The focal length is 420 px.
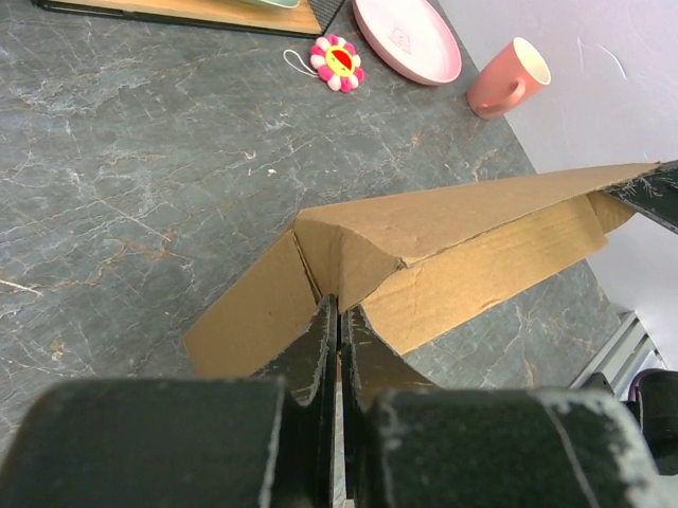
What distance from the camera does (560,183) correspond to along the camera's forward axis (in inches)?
9.65

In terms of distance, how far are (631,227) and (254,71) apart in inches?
23.96

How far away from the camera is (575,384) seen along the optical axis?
53.0 centimetres

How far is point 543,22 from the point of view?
0.669 meters

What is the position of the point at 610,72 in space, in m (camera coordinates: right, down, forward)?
(0.404, -0.278, 0.623)

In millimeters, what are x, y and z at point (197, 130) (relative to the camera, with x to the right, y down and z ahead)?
(-131, -111, 366)

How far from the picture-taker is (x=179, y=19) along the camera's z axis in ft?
1.298

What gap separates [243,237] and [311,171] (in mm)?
112

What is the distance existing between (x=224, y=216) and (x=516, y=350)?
1.200 ft

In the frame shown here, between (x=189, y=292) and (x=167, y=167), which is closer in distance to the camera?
(x=189, y=292)

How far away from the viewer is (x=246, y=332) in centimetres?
21.1

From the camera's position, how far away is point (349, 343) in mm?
103

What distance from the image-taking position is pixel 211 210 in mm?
344

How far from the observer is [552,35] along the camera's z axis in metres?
0.665

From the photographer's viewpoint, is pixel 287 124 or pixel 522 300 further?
pixel 522 300

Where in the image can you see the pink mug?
[509,76]

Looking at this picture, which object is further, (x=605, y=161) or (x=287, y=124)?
(x=605, y=161)

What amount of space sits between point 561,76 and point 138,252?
2.260 feet
